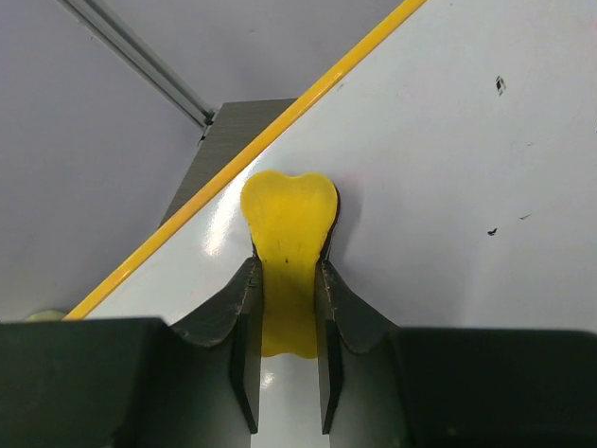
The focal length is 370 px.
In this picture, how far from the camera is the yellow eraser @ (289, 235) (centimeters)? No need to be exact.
13 centimeters
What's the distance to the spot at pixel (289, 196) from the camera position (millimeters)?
132 millimeters
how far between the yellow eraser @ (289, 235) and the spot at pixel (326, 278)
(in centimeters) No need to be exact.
2 centimeters
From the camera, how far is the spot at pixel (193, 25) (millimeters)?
442 millimeters
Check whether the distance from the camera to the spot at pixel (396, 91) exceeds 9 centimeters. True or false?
true
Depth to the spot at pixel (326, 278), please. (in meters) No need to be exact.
0.12 meters
